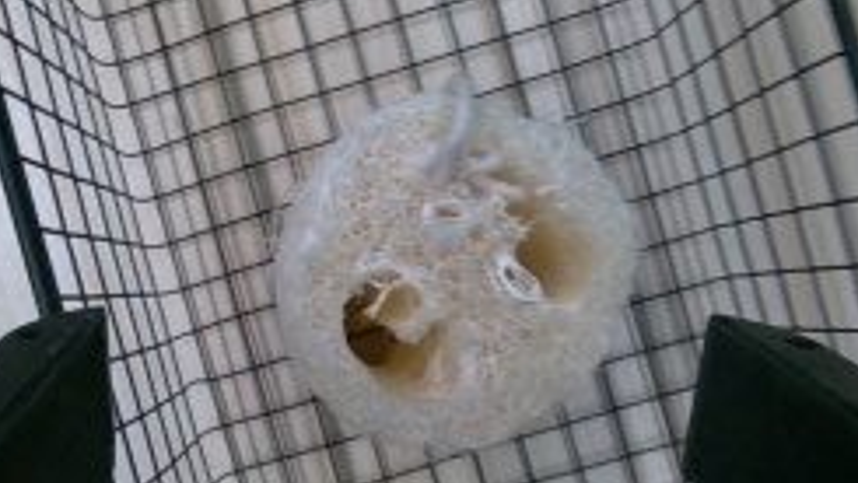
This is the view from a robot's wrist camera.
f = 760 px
Input: Give a pixel on the loofah, and its distance along the optical axis in mm.
Output: x=453, y=281, 129mm
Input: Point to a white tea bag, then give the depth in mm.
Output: no white tea bag in view
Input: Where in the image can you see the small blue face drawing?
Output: not in view
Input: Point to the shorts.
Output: shorts not found
